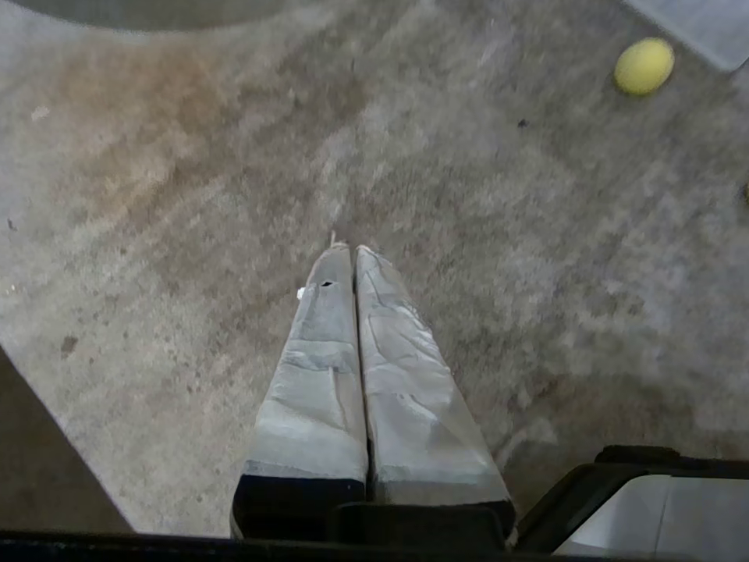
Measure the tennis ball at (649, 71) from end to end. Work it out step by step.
Physical size ≈ 6.5 cm
Edges: (626, 48), (662, 84)
Size in pixels = √((662 − 626)² + (84 − 48)²) = 51 px
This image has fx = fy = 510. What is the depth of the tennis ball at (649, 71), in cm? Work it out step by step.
Depth = focal length × physical size ÷ size in pixels = 510 × 6.5 ÷ 51 = 65.0 cm
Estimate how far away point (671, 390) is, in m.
0.619
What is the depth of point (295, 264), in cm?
67.0
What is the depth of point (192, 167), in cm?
70.5
